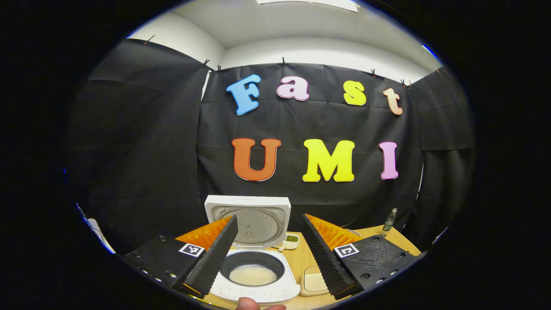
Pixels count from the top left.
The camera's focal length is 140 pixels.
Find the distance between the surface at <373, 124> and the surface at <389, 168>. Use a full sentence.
The distance separating the surface at <373, 124> and the surface at <389, 168> is roughly 36.9 cm.
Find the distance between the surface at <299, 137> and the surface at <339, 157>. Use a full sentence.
The distance separating the surface at <299, 137> and the surface at <339, 157> is roughly 30.1 cm.
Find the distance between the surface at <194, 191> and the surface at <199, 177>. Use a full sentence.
The distance separating the surface at <194, 191> and the surface at <199, 177> is roughly 13.1 cm.
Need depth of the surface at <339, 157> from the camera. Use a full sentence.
The surface at <339, 157> appears at a camera distance of 82.7 cm.
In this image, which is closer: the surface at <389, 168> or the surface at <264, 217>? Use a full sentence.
Checking the surface at <389, 168> against the surface at <264, 217>, the one with less depth is the surface at <264, 217>.
